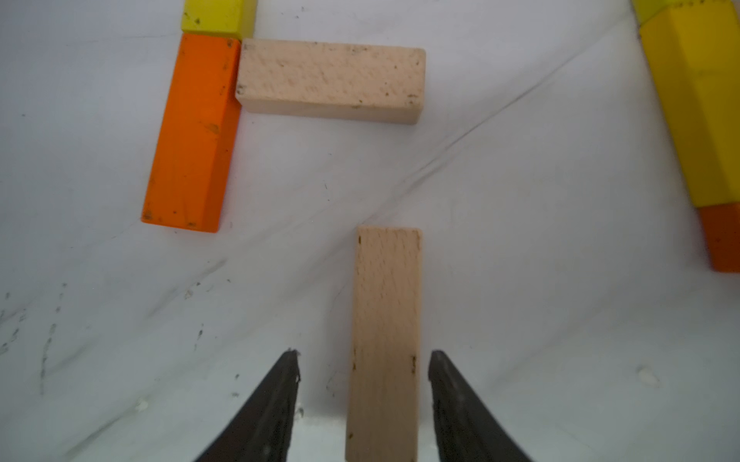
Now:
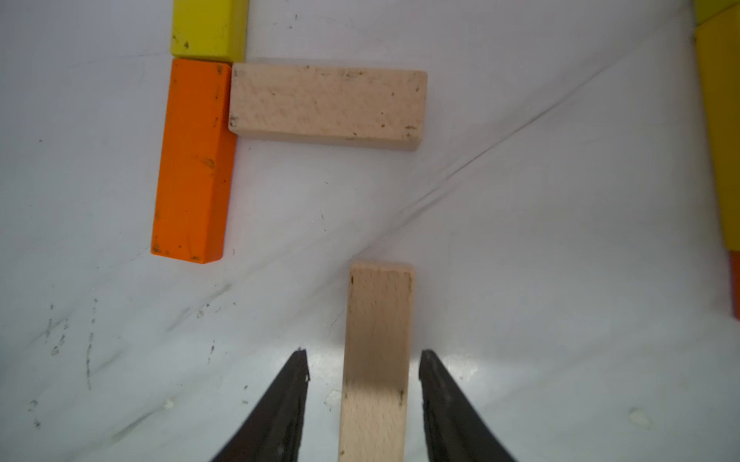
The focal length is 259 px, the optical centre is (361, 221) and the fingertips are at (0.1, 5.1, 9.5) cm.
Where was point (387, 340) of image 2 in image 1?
[396, 301]
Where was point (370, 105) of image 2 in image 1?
[375, 76]
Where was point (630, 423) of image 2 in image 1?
[638, 382]
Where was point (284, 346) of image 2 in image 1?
[281, 326]
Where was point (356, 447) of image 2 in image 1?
[366, 427]
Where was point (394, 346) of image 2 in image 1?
[404, 308]
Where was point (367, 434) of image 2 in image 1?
[377, 410]
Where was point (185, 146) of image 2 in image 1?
[189, 112]
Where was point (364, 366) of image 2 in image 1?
[373, 331]
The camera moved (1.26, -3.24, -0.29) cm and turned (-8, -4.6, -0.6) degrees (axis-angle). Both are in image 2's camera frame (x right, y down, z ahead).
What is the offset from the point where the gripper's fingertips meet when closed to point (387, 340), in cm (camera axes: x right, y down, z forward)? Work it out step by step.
Match in image 1: (396, 301)
Lens distortion: small
Without the rotation = (396, 301) rotated by (8, 4.6, 0.6) degrees = (415, 264)
Shift in y = 264 - 340 = -76 px
Pixels from centre = 264 - 221 = 43 px
Depth = (focal length × move down - pixels from centre × move ahead) / shift = (259 × (-3.24) - 43 × (-0.29)) / (-76) = (-839.16 - (-12.47)) / (-76) = -826.69 / (-76) = 10.9 cm
Right of the camera ≈ 1.1 cm
Down from the camera ≈ 4.7 cm
From the fingertips = (right, down, depth) - fingertips = (1.1, 4.7, 10.9) - (0.1, 5.1, 9.5) = (1.0, -0.4, 1.4) cm
Would the fingertips close on that exact spot? maybe
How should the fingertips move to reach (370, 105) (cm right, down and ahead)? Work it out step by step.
Match in image 1: (375, 76)
Lens distortion: small
Without the rotation = (375, 76) rotated by (8, 4.6, 0.6) degrees = (400, 23)
Shift in y = 23 - 105 = -82 px
Pixels from centre = 23 - 221 = -198 px
Depth = (focal length × move down - pixels from centre × move ahead) / shift = (259 × (-3.24) - (-198) × (-0.29)) / (-82) = (-839.16 - 57.42) / (-82) = -896.58 / (-82) = 10.9 cm
Right of the camera ≈ 0.4 cm
Down from the camera ≈ -4.6 cm
From the fingertips = (right, down, depth) - fingertips = (0.4, -4.6, 10.9) - (0.1, 5.1, 9.5) = (0.3, -9.7, 1.4) cm
Would the fingertips close on that exact spot? no
